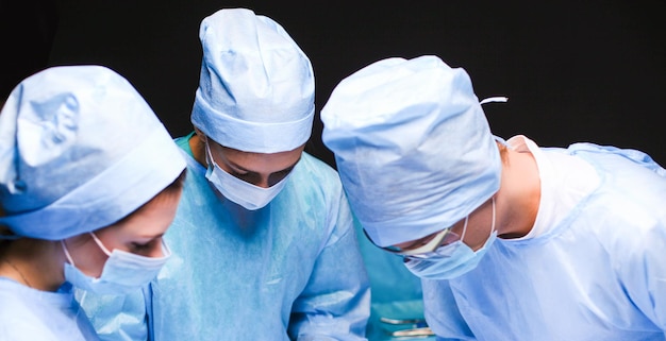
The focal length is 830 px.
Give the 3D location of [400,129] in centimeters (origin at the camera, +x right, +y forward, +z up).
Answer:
(11, 139, 7)

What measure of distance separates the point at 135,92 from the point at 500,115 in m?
1.51

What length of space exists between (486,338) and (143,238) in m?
0.91

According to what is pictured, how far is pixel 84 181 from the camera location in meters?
1.26

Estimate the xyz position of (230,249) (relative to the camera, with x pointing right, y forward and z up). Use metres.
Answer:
(-0.25, 2.00, -0.19)

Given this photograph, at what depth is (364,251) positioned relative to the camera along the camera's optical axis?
2602mm

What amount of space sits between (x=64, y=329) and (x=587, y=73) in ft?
5.72

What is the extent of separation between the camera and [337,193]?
7.00 ft

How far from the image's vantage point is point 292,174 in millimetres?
2076

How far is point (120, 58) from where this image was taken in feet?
7.97

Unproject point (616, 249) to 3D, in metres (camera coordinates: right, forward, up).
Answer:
(0.51, 1.49, -0.14)

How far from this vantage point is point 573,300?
161 cm

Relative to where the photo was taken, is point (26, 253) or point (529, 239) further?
point (529, 239)

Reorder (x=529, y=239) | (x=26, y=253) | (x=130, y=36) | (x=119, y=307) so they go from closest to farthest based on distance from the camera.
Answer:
(x=26, y=253)
(x=529, y=239)
(x=119, y=307)
(x=130, y=36)

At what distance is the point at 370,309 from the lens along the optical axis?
2557 mm

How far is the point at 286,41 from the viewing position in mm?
1852

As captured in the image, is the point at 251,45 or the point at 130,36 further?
the point at 130,36

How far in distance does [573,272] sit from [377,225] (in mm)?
403

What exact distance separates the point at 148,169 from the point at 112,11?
4.04 ft

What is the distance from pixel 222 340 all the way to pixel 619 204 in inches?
39.8

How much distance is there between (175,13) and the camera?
243cm

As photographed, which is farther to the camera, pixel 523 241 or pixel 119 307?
pixel 119 307

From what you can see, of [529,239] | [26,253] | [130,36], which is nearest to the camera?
[26,253]
